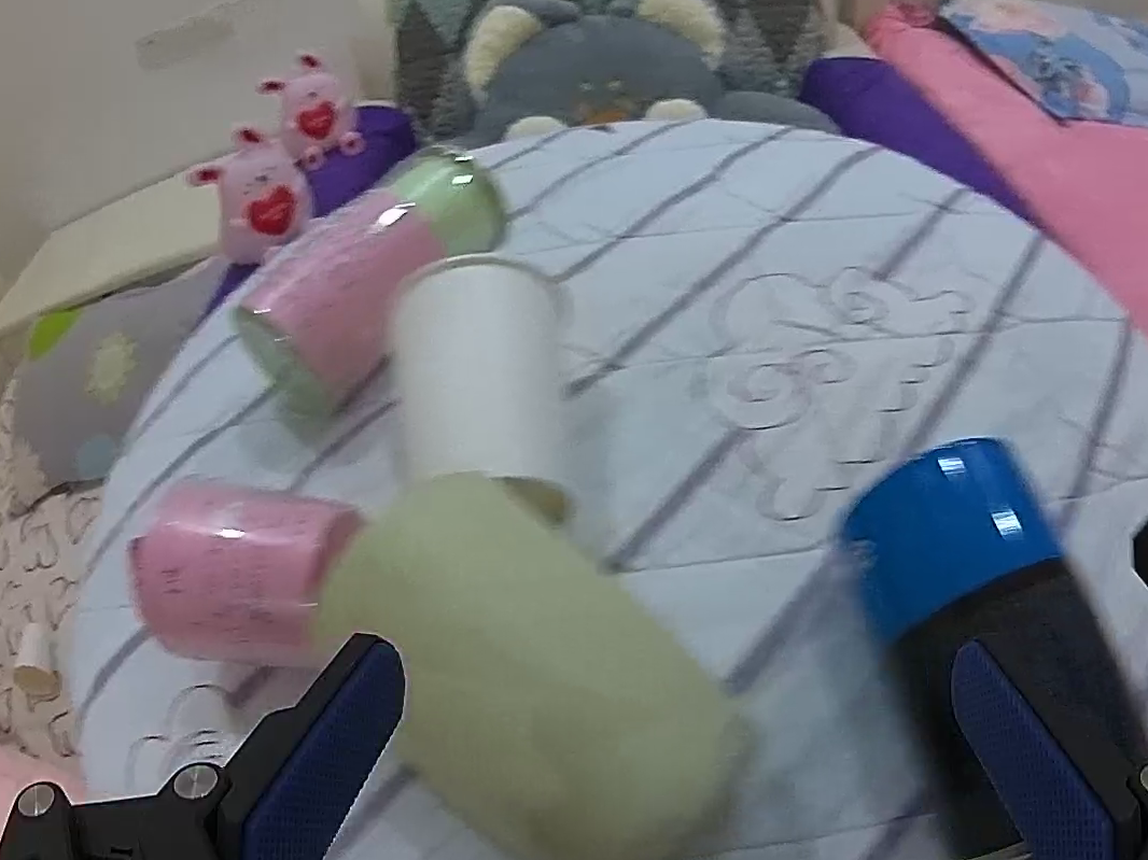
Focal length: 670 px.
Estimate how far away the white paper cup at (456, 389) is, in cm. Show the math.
True span ≈ 5.6 cm
Endpoints: (397, 392), (561, 386)
Apparent span = √((561 − 397)² + (392 − 386)²) = 164 px
Depth = focal length × true span ÷ apparent span = 670 × 5.6 ÷ 164 = 22.9 cm
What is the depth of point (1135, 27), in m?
0.92
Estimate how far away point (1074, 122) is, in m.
0.76
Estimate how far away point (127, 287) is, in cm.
86.3
